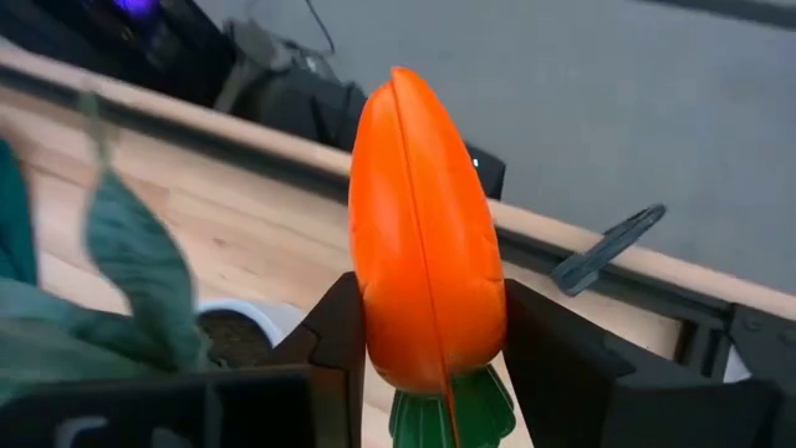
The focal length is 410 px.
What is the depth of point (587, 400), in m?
0.065
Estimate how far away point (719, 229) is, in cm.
106.0
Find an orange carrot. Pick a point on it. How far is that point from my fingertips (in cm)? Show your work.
Where the fingertips would meet: pixel (433, 297), depth ~ 10.9 cm
Orange carrot: pixel (424, 224), depth ~ 8.7 cm
Ahead = object depth - fingertip depth = 8.7 - 10.9 = -2.2 cm
Right of the fingertips ~ -0.4 cm
Down from the fingertips ~ -1.9 cm
Total distance = sqrt(ahead**2 + right**2 + down**2) = sqrt((-2.2)**2 + (-0.4)**2 + (-1.9)**2) = 2.9 cm
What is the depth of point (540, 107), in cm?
120.3
